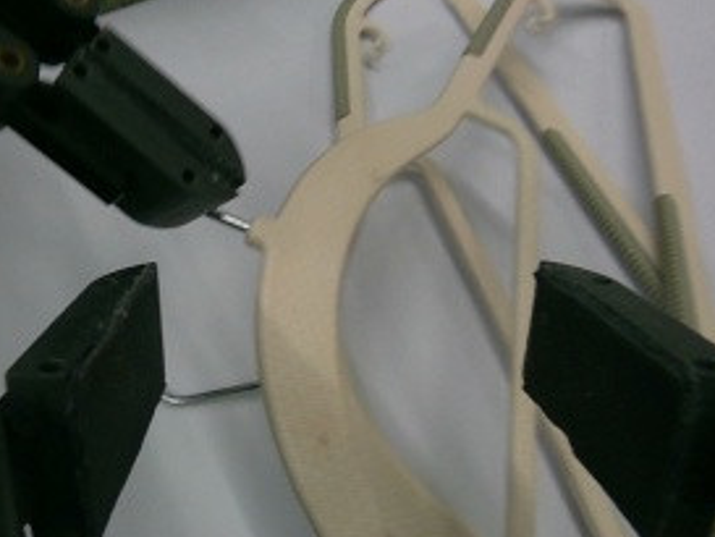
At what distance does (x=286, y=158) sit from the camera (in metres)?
0.219

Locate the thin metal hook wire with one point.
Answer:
(231,221)

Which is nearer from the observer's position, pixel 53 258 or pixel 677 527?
pixel 677 527

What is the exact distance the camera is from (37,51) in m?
0.107

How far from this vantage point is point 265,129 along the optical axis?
22.9 cm

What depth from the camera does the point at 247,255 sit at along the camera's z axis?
0.192 m

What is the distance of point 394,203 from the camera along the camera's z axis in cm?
20.7

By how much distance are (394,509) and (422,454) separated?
1.7 cm

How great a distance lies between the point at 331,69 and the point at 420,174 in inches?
2.97

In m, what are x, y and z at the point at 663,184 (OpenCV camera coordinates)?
(0.109, -0.030, 0.216)

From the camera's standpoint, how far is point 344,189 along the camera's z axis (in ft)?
0.466

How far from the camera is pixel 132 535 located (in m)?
0.140

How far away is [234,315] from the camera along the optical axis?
178 millimetres

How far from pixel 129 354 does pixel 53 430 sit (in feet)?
0.065

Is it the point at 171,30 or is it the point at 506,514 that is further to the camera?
the point at 171,30

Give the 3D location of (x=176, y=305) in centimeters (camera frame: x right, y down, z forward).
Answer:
(-5.9, 1.2, 18.0)

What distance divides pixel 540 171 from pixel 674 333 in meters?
0.148

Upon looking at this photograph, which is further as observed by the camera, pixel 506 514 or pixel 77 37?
pixel 506 514
